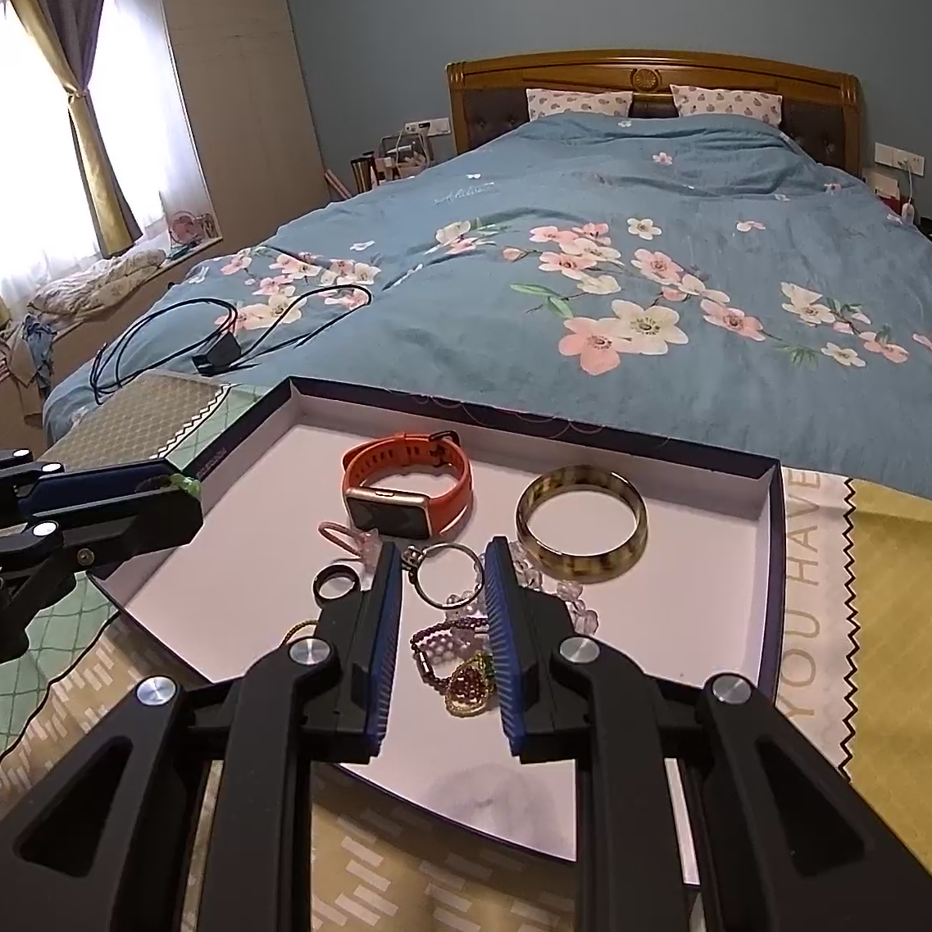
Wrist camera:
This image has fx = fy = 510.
Jaw opening for the orange-strapped watch?

0.062 m

Where along the depth axis is the shallow white tray, counting from the camera?

0.183 m

